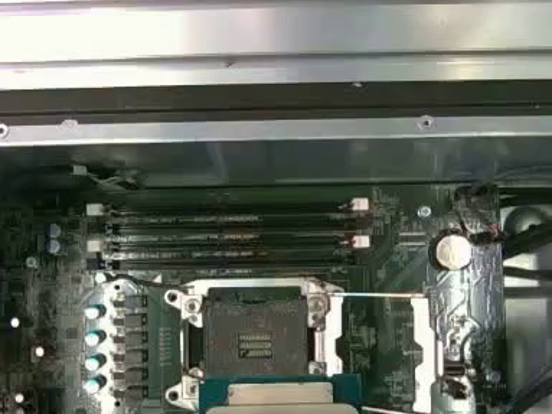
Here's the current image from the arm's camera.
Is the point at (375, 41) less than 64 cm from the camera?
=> Yes.
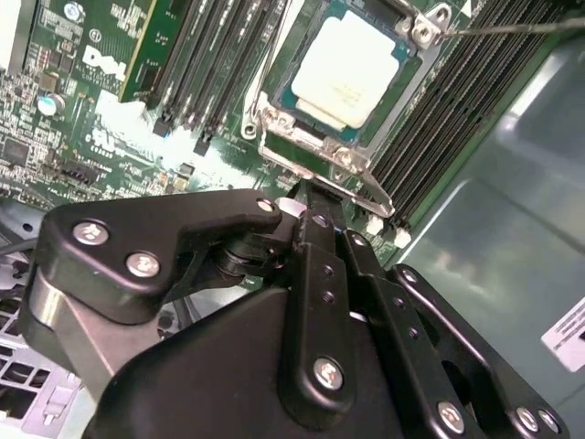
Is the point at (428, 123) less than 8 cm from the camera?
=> No.
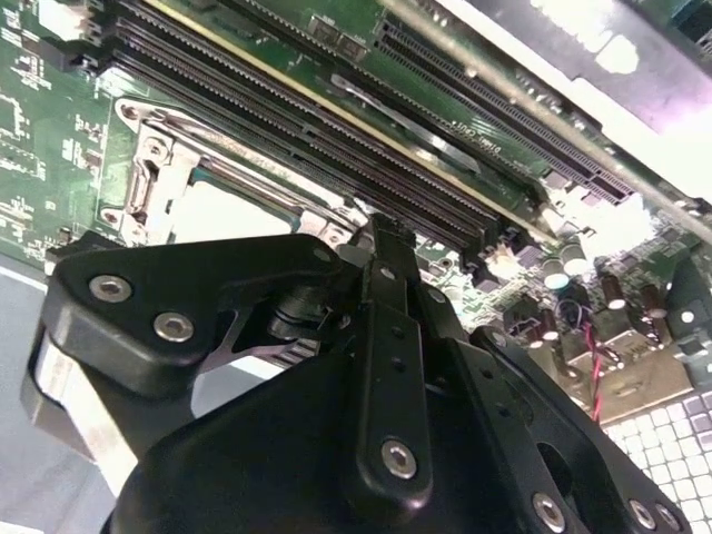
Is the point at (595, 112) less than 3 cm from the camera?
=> No.
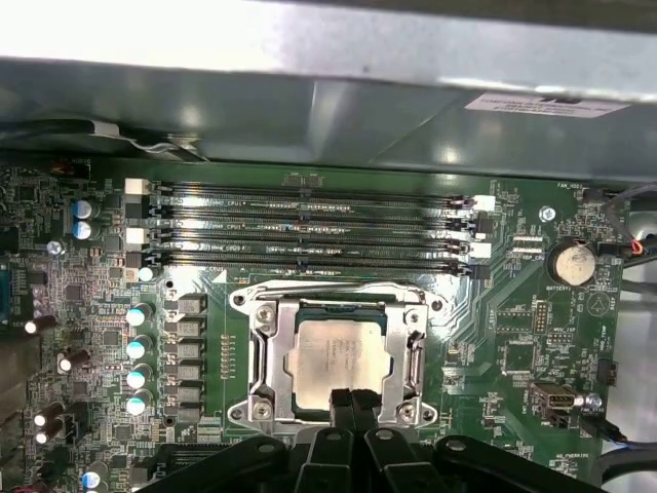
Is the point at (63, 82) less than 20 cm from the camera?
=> Yes.
